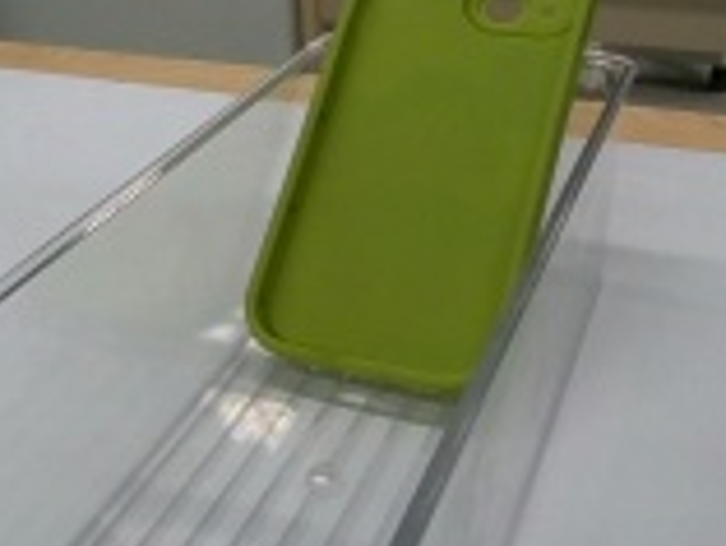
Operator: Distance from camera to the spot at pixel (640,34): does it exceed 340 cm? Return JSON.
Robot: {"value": false}
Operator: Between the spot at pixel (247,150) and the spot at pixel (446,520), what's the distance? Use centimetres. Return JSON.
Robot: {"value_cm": 16.0}
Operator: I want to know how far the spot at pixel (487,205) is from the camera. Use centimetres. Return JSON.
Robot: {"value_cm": 29.0}
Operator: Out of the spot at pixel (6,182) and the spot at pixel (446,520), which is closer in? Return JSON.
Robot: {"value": "spot at pixel (446,520)"}
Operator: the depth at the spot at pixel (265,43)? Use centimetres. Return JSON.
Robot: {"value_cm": 163.8}
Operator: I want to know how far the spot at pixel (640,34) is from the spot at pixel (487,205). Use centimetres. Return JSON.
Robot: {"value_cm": 125.8}
